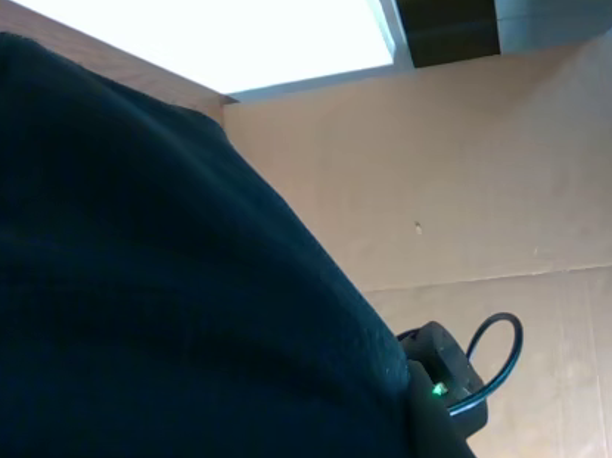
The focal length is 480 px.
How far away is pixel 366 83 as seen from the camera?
90.4 cm

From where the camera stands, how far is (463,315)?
87.9 cm

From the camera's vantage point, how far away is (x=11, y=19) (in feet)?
1.741

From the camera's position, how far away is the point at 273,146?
37.93 inches

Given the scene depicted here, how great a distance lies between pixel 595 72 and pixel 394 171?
39.8cm

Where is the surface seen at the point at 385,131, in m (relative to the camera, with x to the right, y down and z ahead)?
(0.153, -0.186, 0.899)

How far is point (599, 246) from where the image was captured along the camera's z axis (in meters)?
0.801

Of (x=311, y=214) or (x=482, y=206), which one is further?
(x=311, y=214)

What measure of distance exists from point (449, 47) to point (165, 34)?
0.492m

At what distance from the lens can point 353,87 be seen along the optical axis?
35.90 inches

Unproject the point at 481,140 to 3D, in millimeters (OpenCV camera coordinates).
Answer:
(324, -164, 849)

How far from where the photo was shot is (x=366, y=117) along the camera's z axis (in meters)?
0.908

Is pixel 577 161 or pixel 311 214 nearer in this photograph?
pixel 577 161

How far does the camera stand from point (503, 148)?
33.00 inches

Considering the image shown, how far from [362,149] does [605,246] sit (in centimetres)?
47.9

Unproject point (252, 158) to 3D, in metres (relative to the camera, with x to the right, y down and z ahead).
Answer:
(-0.103, -0.142, 0.977)

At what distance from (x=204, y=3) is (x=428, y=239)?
54.5 centimetres

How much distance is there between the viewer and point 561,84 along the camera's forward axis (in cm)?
80.2

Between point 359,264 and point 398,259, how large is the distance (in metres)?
0.078

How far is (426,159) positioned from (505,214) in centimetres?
17.6
